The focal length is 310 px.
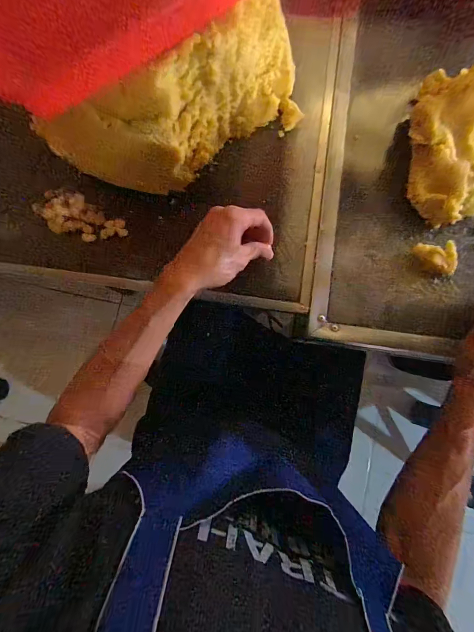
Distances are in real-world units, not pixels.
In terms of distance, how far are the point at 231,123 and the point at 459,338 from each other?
41.6cm

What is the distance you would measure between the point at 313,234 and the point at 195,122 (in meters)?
0.208

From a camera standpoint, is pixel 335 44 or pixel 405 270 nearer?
pixel 405 270

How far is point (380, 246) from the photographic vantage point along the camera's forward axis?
1.388 feet

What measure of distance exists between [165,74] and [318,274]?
0.941 ft

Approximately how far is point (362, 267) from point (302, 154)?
189 millimetres

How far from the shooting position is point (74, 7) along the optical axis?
285 millimetres

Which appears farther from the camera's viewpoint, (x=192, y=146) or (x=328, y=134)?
(x=328, y=134)

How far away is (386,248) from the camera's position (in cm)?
42.1

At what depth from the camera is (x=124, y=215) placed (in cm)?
44.8

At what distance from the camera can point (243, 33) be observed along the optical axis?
0.354 meters

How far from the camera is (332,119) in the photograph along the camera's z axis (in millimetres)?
454

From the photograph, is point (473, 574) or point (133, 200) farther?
point (473, 574)

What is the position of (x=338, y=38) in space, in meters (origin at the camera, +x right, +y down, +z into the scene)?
(0.153, -0.420, 0.472)

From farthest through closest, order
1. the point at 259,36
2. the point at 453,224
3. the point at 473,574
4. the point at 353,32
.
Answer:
the point at 473,574 → the point at 353,32 → the point at 453,224 → the point at 259,36

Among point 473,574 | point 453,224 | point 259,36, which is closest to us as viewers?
point 259,36

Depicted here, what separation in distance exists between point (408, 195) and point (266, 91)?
24.1cm

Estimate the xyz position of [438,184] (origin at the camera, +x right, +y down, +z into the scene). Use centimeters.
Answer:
(25.3, -16.5, 39.2)

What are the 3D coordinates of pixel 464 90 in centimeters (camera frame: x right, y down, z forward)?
(26.5, -26.3, 36.4)

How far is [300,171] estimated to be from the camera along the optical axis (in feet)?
1.485

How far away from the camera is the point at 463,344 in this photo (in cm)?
37.4

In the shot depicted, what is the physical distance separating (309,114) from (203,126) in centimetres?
17.4

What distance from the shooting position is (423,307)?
1.336 ft
